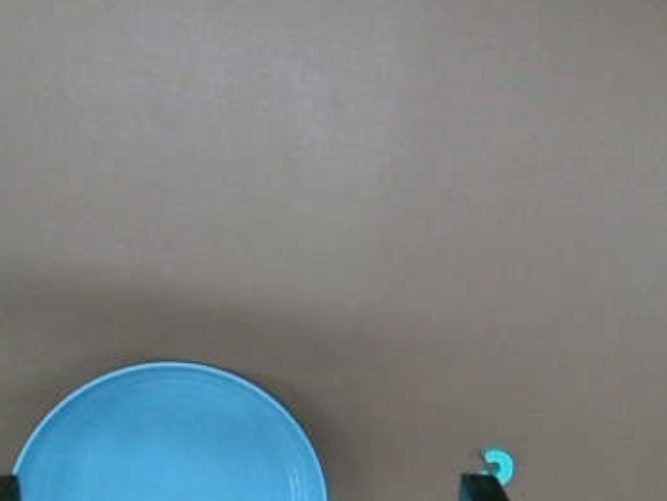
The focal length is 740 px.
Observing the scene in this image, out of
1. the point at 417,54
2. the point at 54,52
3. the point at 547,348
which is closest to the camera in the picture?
the point at 54,52

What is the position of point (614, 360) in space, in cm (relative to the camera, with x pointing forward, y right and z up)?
(51.4, 18.8, -7.3)

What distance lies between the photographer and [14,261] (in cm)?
45.3

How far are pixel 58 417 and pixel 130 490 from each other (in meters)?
0.070

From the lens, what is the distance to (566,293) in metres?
0.504

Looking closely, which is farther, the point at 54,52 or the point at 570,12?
the point at 570,12

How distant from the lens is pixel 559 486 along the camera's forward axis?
1.698ft

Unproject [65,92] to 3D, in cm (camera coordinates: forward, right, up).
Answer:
(44.6, -16.6, 9.8)

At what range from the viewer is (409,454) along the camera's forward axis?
0.501 m

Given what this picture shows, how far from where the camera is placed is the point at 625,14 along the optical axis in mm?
490

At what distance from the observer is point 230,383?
466mm

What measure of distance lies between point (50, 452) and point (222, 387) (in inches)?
4.48

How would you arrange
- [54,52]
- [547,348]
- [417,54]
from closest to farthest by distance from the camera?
[54,52]
[417,54]
[547,348]

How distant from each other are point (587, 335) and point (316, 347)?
0.600 feet

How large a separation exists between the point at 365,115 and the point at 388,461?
22.8cm

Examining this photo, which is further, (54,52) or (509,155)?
(509,155)

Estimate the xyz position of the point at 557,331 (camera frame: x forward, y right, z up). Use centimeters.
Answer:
(50.6, 14.8, -5.4)

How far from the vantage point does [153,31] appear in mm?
450

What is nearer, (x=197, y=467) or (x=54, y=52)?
(x=54, y=52)

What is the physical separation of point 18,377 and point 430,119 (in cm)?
31.1

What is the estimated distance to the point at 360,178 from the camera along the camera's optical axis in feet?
1.567

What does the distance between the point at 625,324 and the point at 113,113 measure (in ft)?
1.195

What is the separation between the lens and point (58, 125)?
44.8 cm
